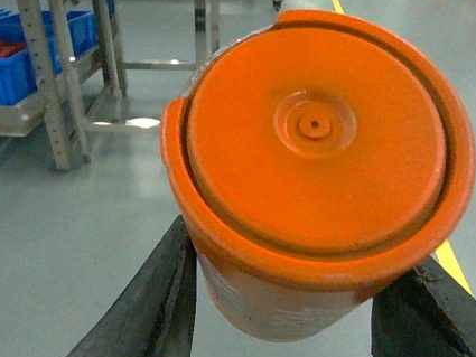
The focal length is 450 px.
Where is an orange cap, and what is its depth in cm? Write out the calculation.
Pixel: (319, 153)
Endpoints: (244, 40), (394, 276)
Apparent size = √((394 - 244)² + (276 - 40)²) = 280 px
True size ≈ 4.1 cm
Distance = focal length · true size / apparent size = 450 · 4.1 / 280 = 6.6 cm
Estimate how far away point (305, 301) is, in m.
0.07
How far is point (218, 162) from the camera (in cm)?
6.4
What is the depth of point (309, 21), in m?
0.07
